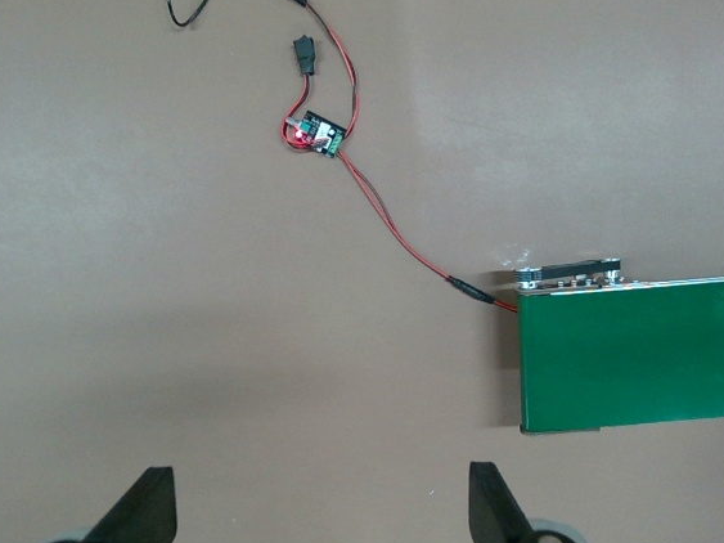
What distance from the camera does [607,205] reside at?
1.866 feet

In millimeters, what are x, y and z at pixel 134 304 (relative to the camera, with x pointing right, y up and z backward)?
(-269, -39, -582)

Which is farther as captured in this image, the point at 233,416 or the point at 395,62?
the point at 233,416

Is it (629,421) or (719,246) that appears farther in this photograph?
(719,246)

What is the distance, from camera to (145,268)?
57.7 centimetres

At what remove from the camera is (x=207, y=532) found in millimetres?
615

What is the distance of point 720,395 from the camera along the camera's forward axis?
1.702 ft

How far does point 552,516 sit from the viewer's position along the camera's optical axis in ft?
2.008

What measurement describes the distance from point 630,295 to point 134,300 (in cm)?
54.9

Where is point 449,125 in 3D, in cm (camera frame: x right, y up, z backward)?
(9.7, 16.2, -55.9)

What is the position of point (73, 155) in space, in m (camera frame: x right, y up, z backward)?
(-0.327, 0.132, -0.562)

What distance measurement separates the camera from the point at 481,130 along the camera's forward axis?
55.9 cm

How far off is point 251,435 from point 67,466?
23.6cm

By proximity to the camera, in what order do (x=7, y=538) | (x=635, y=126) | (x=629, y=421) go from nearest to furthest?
1. (x=629, y=421)
2. (x=635, y=126)
3. (x=7, y=538)

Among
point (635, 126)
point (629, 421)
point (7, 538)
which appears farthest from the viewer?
point (7, 538)

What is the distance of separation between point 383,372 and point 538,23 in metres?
0.424

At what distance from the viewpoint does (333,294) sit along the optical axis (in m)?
0.581

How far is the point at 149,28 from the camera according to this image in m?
0.546

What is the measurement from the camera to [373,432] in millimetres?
600

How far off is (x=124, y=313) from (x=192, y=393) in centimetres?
12.4

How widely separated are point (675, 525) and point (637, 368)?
0.847 ft

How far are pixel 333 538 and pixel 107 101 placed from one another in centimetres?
58.6
